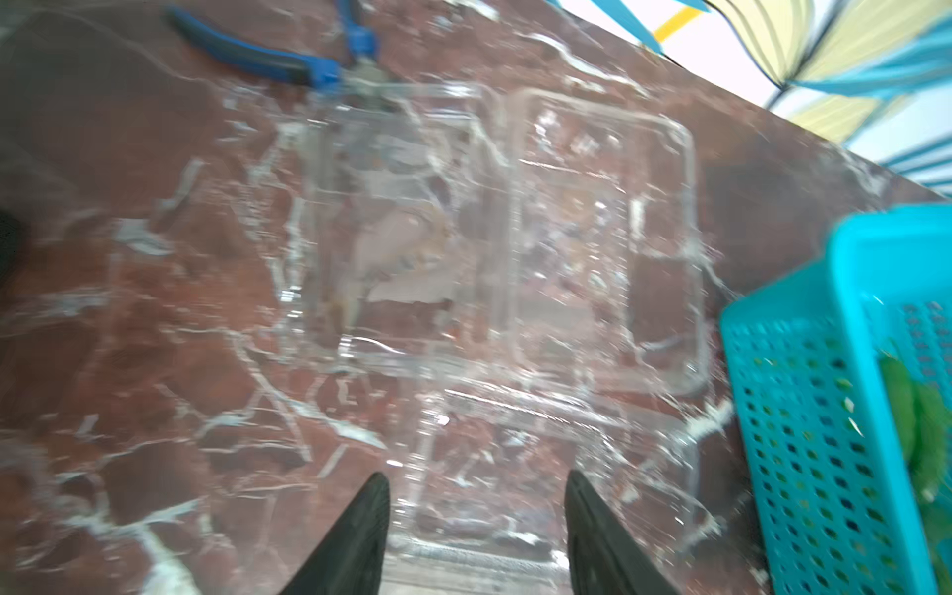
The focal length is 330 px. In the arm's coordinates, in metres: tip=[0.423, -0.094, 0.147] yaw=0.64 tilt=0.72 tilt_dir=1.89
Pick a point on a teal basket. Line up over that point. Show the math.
Teal basket: pixel (808, 333)
Where the gripper would land: (422, 421)
Gap right in the picture ≈ 0.227 m
Gap up in the picture ≈ 0.050 m
Picture right, in the arm's axes = (cos(yaw), sin(yaw)) = (cos(0.64), sin(0.64)) = (0.802, 0.597)
Picture up, in the arm's axes = (-sin(yaw), cos(yaw)) = (-0.597, 0.802)
Move = gap right × picture right + gap up × picture up = 0.227 × (0.802, 0.597) + 0.050 × (-0.597, 0.802) = (0.152, 0.176) m
Goal = tip + move = (0.423, -0.094) + (0.152, 0.176) = (0.575, 0.082) m
Distance to move = √(0.152² + 0.176²) = 0.233 m
Lined up before the move (within 0.02 m)? 0.233 ≥ 0.02, so no
